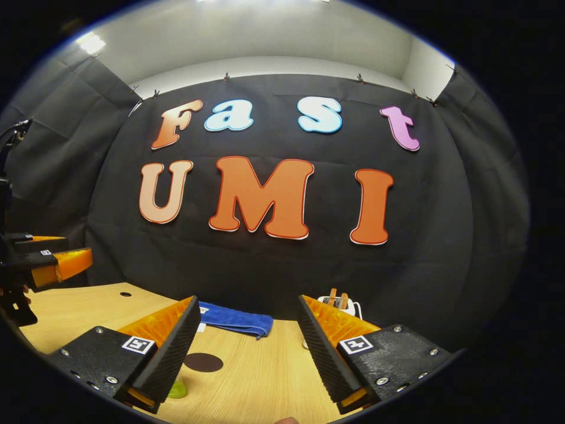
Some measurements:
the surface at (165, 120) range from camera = 762 millimeters
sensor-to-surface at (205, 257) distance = 609 millimeters
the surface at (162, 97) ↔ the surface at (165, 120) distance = 334 millimeters
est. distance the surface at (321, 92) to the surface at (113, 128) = 1248 millimeters
